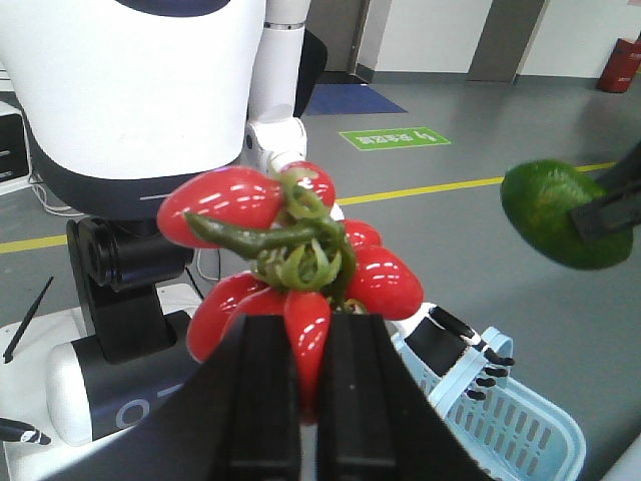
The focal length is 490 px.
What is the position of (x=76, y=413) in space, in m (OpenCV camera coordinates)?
(-0.392, 0.330, 0.843)

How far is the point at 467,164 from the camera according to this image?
10.170ft

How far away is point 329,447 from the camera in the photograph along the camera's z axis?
3.05 inches

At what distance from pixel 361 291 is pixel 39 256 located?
6.177 feet

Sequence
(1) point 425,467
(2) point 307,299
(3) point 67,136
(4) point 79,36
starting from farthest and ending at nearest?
(3) point 67,136, (4) point 79,36, (2) point 307,299, (1) point 425,467

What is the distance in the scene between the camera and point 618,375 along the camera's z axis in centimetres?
170.4

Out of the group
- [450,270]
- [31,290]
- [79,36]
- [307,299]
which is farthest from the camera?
[450,270]

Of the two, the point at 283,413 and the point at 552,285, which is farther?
the point at 552,285

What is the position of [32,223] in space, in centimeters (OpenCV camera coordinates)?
(-105.8, 1.9, 191.2)

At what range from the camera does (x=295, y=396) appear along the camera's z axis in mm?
92

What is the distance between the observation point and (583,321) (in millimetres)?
1918

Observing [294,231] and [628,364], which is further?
[628,364]

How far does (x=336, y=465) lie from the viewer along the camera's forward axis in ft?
0.240

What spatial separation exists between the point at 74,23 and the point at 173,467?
545 millimetres

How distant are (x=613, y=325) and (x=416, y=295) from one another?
7.023 feet

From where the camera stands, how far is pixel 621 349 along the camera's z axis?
1814mm

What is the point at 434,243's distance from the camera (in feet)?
7.383

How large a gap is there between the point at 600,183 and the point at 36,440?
2.933 feet

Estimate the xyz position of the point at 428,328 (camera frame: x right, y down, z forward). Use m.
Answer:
(0.126, 0.114, 0.514)

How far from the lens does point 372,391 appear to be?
0.088 metres

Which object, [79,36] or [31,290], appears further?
[31,290]

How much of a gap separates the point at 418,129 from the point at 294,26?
9.616 ft

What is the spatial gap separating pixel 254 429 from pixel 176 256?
0.741 m
